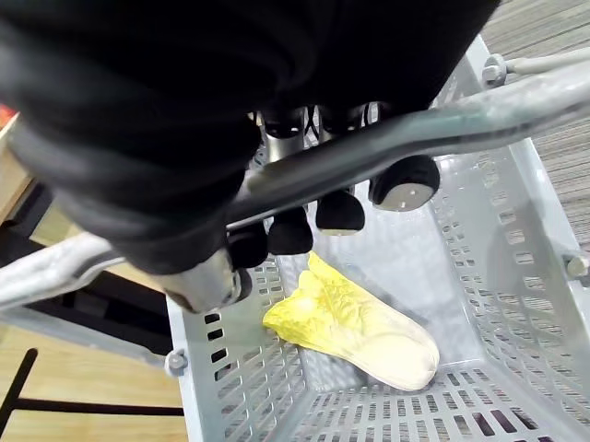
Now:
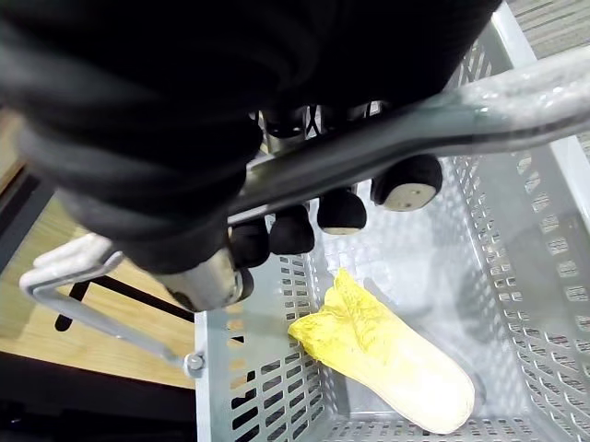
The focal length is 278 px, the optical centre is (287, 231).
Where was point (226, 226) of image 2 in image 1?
on the gripper
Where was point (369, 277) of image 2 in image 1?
hidden
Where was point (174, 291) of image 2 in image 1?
on the gripper
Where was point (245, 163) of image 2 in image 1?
on the gripper
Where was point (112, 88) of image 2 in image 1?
on the gripper
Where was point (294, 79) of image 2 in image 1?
on the gripper
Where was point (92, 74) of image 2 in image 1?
on the gripper
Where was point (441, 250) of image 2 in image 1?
hidden
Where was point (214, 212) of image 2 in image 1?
on the gripper
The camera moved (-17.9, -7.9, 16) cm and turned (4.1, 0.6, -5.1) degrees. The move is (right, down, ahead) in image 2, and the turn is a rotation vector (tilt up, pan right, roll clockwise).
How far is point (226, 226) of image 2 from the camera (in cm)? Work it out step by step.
Same point in image 1: it moves with the camera, so can't triangulate
Estimated depth ≈ 7.8 cm
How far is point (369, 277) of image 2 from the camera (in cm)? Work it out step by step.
Same point in image 1: hidden, so can't triangulate
Estimated depth ≈ 34.8 cm
